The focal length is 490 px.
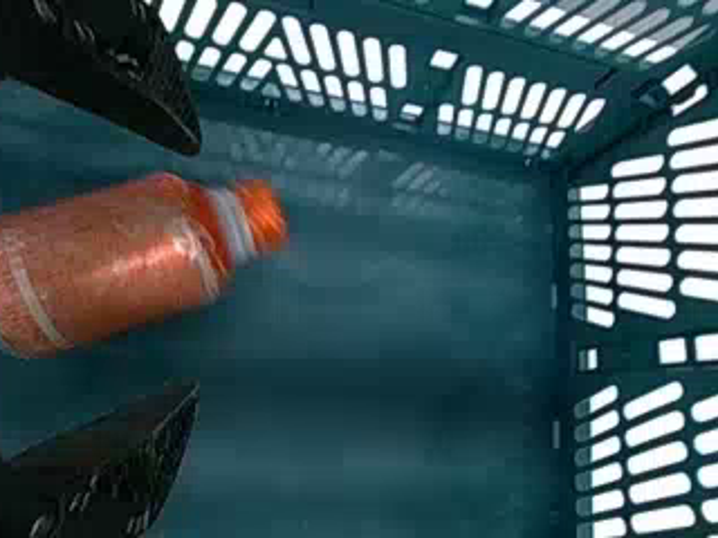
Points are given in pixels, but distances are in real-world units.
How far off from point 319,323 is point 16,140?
0.651 ft

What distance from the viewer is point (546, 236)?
34.5 centimetres

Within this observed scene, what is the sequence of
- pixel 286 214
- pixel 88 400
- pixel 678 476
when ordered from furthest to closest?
pixel 286 214 → pixel 88 400 → pixel 678 476

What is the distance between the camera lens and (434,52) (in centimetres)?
24.2

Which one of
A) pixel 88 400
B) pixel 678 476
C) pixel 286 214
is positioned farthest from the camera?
pixel 286 214

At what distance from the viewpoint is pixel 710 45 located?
21.1 centimetres

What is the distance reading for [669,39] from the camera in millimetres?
211

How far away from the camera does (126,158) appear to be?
0.292 metres

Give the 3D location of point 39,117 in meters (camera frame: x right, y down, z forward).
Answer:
(-0.181, -0.086, 0.285)

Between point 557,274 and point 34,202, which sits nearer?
point 34,202

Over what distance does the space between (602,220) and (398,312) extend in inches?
5.64

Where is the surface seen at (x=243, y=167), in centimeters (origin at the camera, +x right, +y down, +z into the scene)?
(-7.1, -6.4, 30.7)

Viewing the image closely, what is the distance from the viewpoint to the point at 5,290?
7.97 inches

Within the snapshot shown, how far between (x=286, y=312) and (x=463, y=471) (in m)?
0.148

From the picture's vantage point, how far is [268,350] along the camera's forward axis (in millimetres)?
288

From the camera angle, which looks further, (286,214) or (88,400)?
(286,214)

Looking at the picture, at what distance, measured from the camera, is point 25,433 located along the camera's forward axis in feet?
0.830

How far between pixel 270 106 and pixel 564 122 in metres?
0.183

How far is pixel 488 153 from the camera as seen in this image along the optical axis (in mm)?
335

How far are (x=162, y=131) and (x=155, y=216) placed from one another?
0.052 meters

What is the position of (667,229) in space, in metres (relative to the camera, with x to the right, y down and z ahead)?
(0.167, -0.021, 0.252)

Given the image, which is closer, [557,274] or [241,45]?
[241,45]

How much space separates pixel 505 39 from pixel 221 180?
181 millimetres
